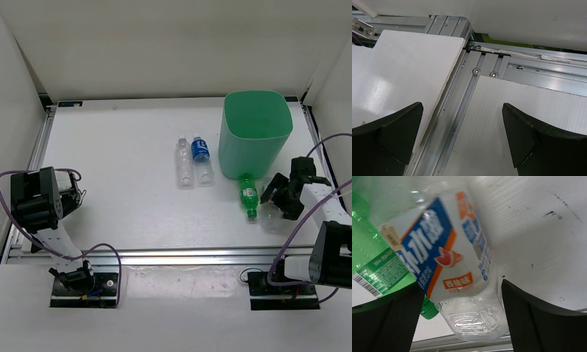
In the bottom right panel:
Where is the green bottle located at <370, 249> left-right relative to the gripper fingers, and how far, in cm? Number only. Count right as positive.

-8.4

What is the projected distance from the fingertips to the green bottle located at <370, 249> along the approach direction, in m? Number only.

0.011

